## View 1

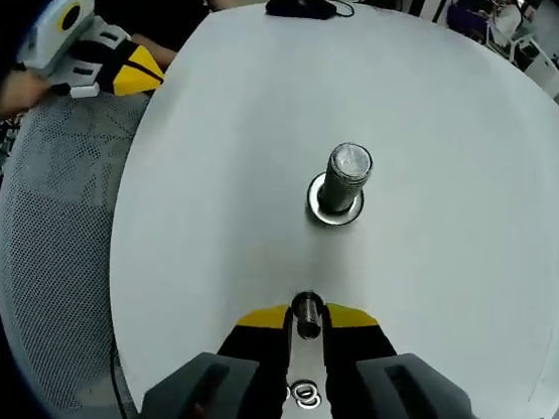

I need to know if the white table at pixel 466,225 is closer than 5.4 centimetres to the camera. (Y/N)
N
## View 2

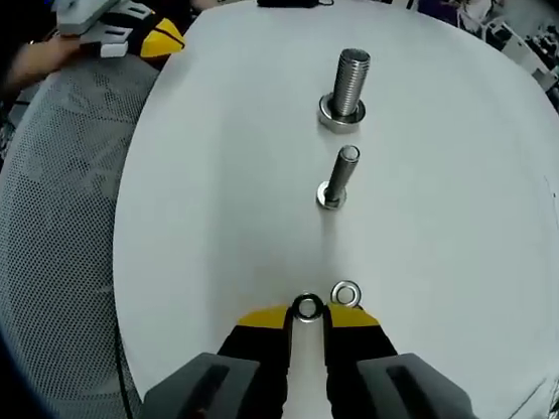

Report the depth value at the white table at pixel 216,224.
14.7 centimetres
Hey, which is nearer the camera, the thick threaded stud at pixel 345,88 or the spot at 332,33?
the thick threaded stud at pixel 345,88
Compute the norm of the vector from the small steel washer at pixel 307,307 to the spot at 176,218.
11.5 centimetres
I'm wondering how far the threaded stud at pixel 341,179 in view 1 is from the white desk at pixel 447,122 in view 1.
17.3 centimetres
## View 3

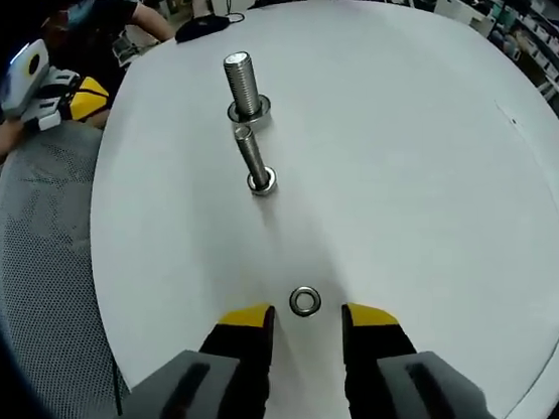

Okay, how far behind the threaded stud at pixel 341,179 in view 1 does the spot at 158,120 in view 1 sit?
10.5 centimetres
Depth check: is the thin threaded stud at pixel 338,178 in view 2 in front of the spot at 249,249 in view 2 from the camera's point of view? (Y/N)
Y
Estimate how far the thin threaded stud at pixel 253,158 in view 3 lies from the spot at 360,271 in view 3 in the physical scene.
9.0 centimetres
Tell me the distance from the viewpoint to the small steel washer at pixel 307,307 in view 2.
12.4 centimetres
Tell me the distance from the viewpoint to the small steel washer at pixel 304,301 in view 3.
11.7 centimetres
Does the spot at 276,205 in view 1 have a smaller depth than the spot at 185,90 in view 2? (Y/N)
Y
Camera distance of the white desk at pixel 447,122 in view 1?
15.1 centimetres
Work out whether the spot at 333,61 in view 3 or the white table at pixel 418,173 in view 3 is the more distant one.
the spot at 333,61 in view 3
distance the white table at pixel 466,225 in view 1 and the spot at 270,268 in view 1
16.3 centimetres
